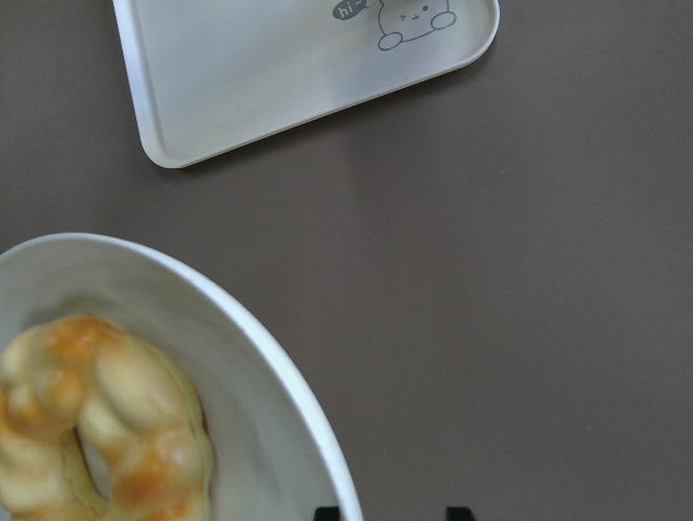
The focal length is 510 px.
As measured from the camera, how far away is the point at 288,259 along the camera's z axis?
0.408 m

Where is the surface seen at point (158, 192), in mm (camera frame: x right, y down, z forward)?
(-165, -60, 448)

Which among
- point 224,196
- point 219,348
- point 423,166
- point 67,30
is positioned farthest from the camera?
point 67,30

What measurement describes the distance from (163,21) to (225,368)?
385mm

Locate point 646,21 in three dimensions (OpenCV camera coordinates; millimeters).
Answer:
(197, -157, 331)

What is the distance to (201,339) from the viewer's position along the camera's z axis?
7.10 inches

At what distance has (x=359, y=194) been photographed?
391 mm

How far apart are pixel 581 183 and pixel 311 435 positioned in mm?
269

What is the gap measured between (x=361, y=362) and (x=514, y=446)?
0.122 meters

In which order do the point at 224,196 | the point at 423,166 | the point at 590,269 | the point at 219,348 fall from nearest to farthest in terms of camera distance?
the point at 219,348, the point at 590,269, the point at 423,166, the point at 224,196

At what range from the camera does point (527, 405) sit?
351 millimetres

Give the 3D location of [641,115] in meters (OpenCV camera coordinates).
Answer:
(0.194, -0.095, 0.332)

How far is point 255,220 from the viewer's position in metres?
0.418

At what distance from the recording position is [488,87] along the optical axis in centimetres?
36.2

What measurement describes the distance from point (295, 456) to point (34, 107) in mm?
482

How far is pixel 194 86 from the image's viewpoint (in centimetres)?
43.5

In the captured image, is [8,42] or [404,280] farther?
[8,42]

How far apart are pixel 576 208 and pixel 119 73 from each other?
0.405 m

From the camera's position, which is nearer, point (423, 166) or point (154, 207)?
point (423, 166)

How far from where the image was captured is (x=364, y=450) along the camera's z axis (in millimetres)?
387

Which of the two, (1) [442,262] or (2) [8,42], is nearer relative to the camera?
(1) [442,262]

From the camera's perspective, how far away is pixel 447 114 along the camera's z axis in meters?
0.371

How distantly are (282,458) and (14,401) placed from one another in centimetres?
10.6
